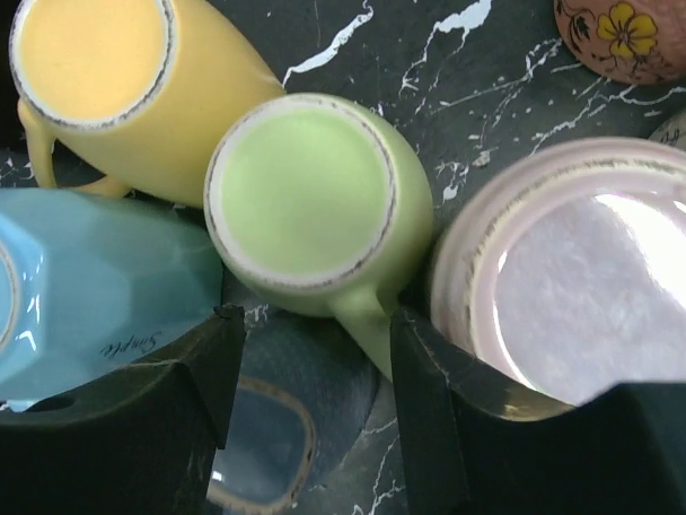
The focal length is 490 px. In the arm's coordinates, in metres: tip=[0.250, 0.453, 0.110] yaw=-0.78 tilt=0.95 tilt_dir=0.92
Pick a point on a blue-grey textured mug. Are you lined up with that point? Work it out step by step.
Blue-grey textured mug: at (307, 374)
Spot straight below the gripper: (313, 315)
Gap right in the image ≈ -0.009 m
Gap up in the image ≈ -0.023 m
Image right, in the arm's axes = (cos(yaw), sin(yaw)) = (cos(-0.78), sin(-0.78)) = (0.711, -0.703)
Image up, in the arm's axes = (-sin(yaw), cos(yaw)) = (0.703, 0.711)
Move = gap right · image right + gap up · image up = -0.009 · (0.711, -0.703) + (-0.023) · (0.703, 0.711) = (-0.023, -0.010) m
Goal = tip + move = (0.250, 0.453) + (-0.023, -0.010) = (0.227, 0.443) m
Length of the move = √((-0.023)² + (-0.010)²) = 0.025 m
Lined up (within 0.02 m)? 0.025 ≥ 0.02, so no
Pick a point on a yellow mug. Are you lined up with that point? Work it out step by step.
Yellow mug: at (140, 75)
Spot straight below the gripper: (313, 315)
Gap right in the image ≈ -0.050 m
Gap up in the image ≈ 0.072 m
Image right, in the arm's axes = (cos(yaw), sin(yaw)) = (cos(-0.78), sin(-0.78)) = (0.711, -0.703)
Image up, in the arm's axes = (-sin(yaw), cos(yaw)) = (0.703, 0.711)
Move = gap right · image right + gap up · image up = -0.050 · (0.711, -0.703) + 0.072 · (0.703, 0.711) = (0.015, 0.086) m
Goal = tip + move = (0.250, 0.453) + (0.015, 0.086) = (0.265, 0.539) m
Length of the move = √(0.015² + 0.086²) = 0.087 m
Lined up (within 0.02 m)? 0.087 ≥ 0.02, so no
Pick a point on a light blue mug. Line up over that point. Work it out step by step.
Light blue mug: at (47, 281)
Spot straight below the gripper: (313, 315)
Gap right in the image ≈ -0.076 m
Gap up in the image ≈ 0.010 m
Image right, in the arm's axes = (cos(yaw), sin(yaw)) = (cos(-0.78), sin(-0.78)) = (0.711, -0.703)
Image up, in the arm's axes = (-sin(yaw), cos(yaw)) = (0.703, 0.711)
Move = gap right · image right + gap up · image up = -0.076 · (0.711, -0.703) + 0.010 · (0.703, 0.711) = (-0.047, 0.061) m
Goal = tip + move = (0.250, 0.453) + (-0.047, 0.061) = (0.203, 0.514) m
Length of the move = √((-0.047)² + 0.061²) = 0.077 m
Lined up already (within 0.02 m)? 0.077 ≥ 0.02, so no
